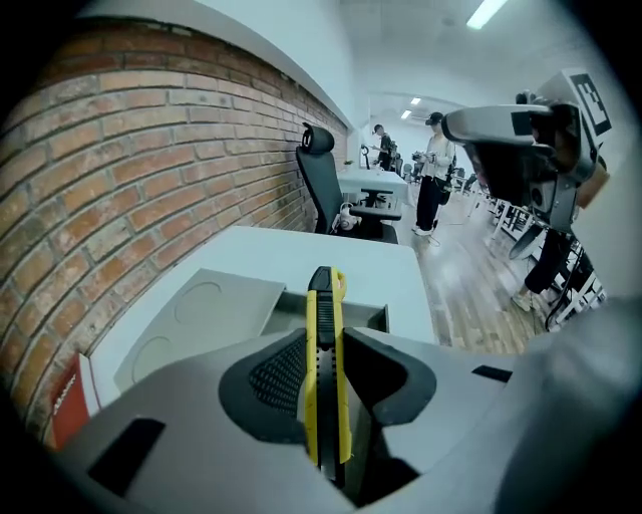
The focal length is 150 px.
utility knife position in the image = (325, 298)
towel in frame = No.
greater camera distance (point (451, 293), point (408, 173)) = Point (408, 173).
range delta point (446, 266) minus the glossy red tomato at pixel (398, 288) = No glossy red tomato in this image.
